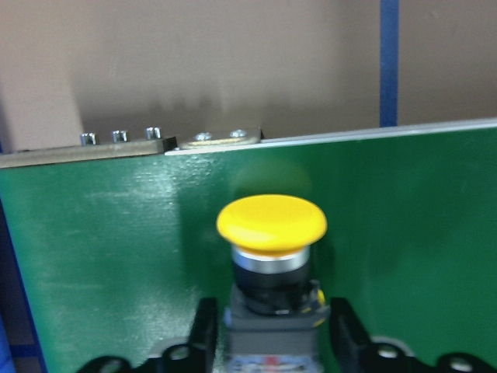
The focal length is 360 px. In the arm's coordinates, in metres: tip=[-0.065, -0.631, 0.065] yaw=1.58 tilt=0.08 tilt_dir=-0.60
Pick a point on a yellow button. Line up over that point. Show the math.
Yellow button: pixel (272, 221)
Where the gripper would land: (278, 317)
Gap right in the image ≈ -0.002 m
Gap up in the image ≈ 0.051 m
Image right, in the arm's axes = (cos(yaw), sin(yaw)) = (cos(1.58), sin(1.58)) = (-0.009, 1.000)
Image up, in the arm's axes = (-sin(yaw), cos(yaw)) = (-1.000, -0.009)
Move = gap right · image right + gap up · image up = -0.002 · (-0.009, 1.000) + 0.051 · (-1.000, -0.009) = (-0.051, -0.002) m
Target = tip + move = (-0.065, -0.631) + (-0.051, -0.002) = (-0.116, -0.633) m
Length of the move = √((-0.051)² + (-0.002)²) = 0.051 m
Lined up to begin with (within 0.02 m)? 0.051 ≥ 0.02, so no
